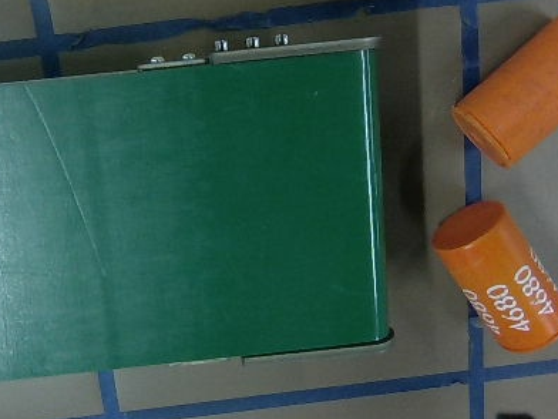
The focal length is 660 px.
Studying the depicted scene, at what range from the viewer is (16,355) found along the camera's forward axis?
0.33 metres

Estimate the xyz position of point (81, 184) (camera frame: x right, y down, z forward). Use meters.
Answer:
(-0.095, -0.012, 0.314)

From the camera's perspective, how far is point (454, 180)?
0.41m

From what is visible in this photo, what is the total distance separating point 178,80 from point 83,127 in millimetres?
50

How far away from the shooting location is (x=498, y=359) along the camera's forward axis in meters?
0.44

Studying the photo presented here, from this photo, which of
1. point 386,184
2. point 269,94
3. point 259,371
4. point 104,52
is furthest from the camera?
point 259,371

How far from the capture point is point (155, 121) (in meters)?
0.31

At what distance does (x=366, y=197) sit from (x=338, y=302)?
5.7cm

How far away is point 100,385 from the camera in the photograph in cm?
42.2

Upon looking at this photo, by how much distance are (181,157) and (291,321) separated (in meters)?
0.10

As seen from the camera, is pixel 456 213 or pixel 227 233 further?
pixel 456 213

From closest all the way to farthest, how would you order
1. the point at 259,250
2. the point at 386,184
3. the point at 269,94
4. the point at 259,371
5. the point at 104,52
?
1. the point at 269,94
2. the point at 259,250
3. the point at 104,52
4. the point at 386,184
5. the point at 259,371

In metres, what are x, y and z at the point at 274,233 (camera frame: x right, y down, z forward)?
(-0.003, 0.012, 0.329)

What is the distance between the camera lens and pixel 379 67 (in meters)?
0.38

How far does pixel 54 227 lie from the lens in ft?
1.05

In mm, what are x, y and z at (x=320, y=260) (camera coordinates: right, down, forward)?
(21, 25, 335)

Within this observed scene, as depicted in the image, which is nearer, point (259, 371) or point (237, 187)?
point (237, 187)

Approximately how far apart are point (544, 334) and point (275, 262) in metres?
0.17

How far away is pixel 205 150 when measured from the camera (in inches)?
12.40

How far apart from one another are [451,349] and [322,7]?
0.23 m

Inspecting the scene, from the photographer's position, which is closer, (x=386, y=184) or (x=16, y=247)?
(x=16, y=247)

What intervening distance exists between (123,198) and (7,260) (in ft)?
0.22

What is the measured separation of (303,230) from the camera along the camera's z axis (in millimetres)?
330
